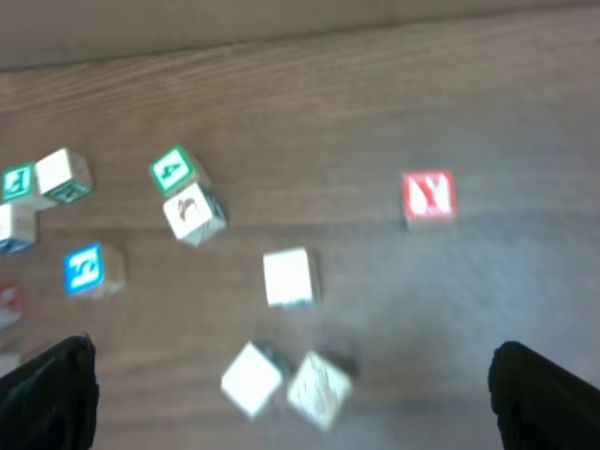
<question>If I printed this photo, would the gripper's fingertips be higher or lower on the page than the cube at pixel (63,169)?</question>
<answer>In the photo, the gripper's fingertips appear lower than the cube at pixel (63,169).</answer>
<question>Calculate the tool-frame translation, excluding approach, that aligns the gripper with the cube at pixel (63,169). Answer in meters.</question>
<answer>You'd move 0.198 meters to the left and 0.060 meters down.</answer>
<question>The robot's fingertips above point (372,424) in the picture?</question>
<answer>Yep.</answer>
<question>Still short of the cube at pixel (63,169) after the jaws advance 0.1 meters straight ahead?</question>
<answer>Yep</answer>
